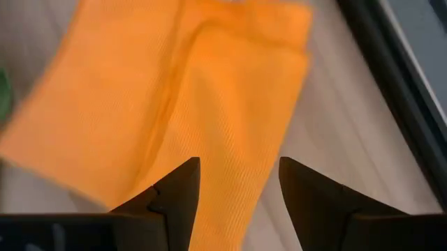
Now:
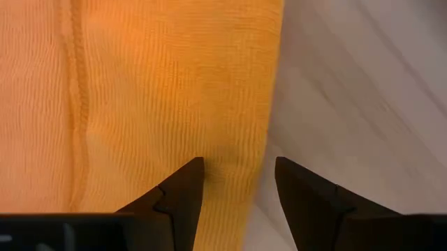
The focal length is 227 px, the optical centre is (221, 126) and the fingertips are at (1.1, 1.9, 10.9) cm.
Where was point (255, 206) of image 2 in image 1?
[260, 203]
